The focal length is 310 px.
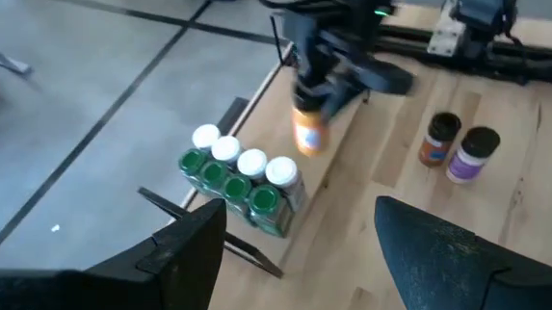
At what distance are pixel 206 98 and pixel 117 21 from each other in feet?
4.424

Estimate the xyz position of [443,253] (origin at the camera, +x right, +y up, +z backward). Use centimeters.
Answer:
(3.8, -2.2, -7.0)

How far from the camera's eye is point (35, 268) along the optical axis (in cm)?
150.2

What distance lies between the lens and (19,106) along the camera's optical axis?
7.219ft

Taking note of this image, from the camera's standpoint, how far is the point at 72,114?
80.37 inches

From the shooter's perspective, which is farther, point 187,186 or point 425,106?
point 187,186

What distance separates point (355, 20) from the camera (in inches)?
12.33

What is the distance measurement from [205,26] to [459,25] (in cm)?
193.2

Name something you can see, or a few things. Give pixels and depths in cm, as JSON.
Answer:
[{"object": "orange spice jar", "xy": [310, 134], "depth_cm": 40.2}]

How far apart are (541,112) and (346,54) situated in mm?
506

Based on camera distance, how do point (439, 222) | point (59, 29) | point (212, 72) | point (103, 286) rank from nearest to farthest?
point (103, 286) < point (439, 222) < point (212, 72) < point (59, 29)

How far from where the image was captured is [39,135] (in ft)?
6.556

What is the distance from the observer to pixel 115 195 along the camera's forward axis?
64.28 inches

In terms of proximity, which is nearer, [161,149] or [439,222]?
[439,222]

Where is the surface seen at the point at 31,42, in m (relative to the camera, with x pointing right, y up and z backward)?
(-2.109, 0.967, -2.616)

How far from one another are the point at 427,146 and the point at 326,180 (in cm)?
18.3

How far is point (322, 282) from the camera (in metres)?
0.499

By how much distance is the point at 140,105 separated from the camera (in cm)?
195.5
